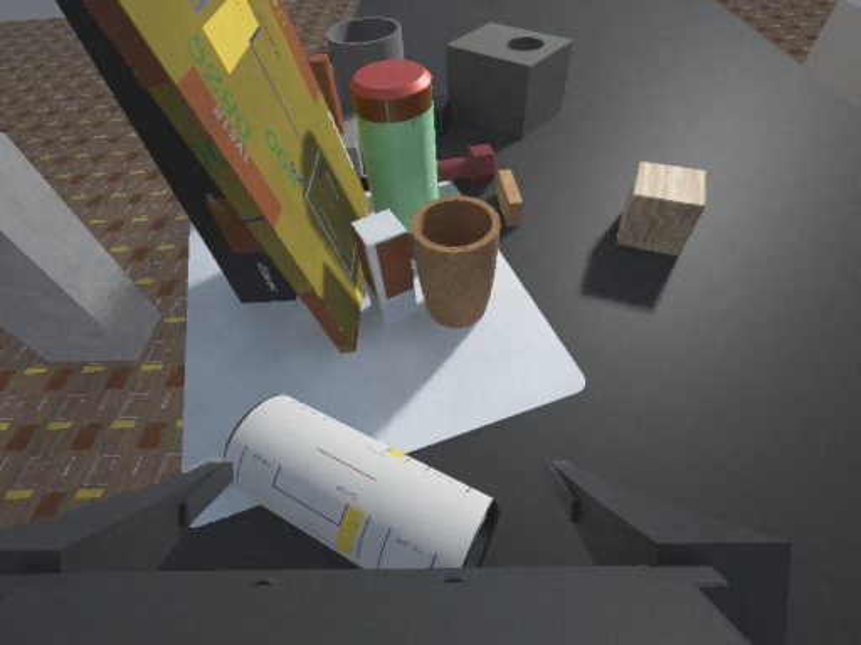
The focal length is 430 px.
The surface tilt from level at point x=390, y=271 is 90 degrees.
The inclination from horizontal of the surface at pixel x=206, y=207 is 90 degrees.
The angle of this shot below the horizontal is 51 degrees.
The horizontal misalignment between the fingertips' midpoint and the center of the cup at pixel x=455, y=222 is 16.1 cm.
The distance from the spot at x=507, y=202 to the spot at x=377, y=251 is 15.5 cm.
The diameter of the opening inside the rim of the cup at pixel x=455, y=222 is 4.5 cm.
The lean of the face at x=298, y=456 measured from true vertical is 84 degrees.
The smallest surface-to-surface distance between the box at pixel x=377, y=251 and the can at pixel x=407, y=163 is 3.6 cm.
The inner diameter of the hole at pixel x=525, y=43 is 4.0 cm.
